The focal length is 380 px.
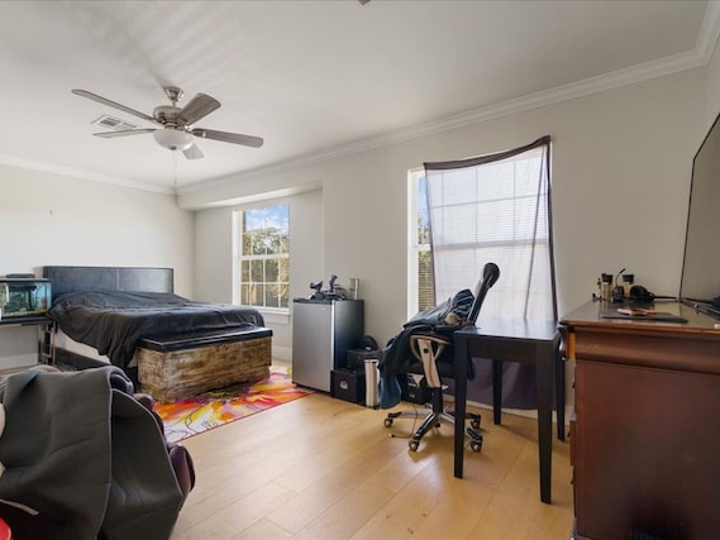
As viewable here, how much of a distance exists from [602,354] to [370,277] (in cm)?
270

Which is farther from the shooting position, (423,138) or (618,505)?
(423,138)

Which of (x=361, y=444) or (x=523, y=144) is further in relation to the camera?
(x=523, y=144)

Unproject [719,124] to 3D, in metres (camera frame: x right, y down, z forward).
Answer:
(1.59, -0.65, 1.74)

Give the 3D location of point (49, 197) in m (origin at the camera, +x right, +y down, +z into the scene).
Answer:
(-3.86, -0.90, 4.53)

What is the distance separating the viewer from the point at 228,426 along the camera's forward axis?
107 inches

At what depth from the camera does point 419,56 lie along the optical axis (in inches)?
94.9

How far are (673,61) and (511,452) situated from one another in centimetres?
269

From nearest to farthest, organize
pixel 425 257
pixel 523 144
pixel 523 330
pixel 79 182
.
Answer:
1. pixel 523 330
2. pixel 523 144
3. pixel 425 257
4. pixel 79 182

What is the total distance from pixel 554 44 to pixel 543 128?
0.73 m

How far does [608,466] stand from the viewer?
1254mm

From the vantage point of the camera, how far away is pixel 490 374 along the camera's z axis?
311cm

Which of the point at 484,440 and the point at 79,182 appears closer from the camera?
the point at 484,440

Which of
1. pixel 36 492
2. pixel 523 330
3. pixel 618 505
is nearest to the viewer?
pixel 36 492

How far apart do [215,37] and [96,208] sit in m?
3.91

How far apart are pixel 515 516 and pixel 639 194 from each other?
7.17 ft

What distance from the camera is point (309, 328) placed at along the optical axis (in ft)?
12.1

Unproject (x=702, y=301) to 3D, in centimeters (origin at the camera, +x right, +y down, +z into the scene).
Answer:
(144, 13, 164)

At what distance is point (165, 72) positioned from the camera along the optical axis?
99.2 inches

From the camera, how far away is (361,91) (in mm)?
2864

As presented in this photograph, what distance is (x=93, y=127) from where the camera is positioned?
3.40 metres

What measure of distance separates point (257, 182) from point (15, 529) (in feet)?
14.6

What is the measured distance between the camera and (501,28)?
7.08 feet
